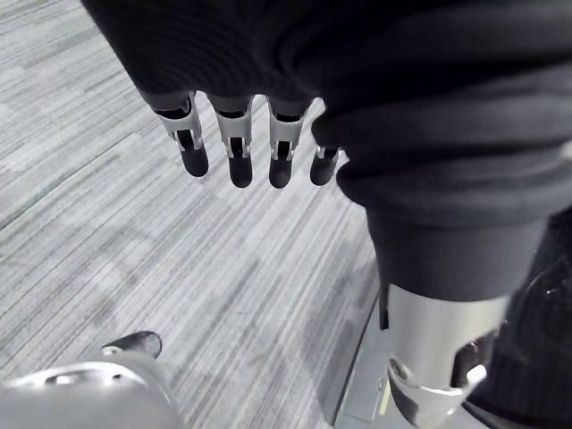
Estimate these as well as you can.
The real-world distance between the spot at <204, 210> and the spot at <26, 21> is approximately 26.4 in.
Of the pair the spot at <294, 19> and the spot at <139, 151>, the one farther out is the spot at <139, 151>.
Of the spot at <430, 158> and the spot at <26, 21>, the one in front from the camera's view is the spot at <430, 158>.
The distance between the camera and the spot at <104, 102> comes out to 26.2 in.
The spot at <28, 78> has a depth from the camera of 24.1 in.
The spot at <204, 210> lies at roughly 26.1 in from the camera.
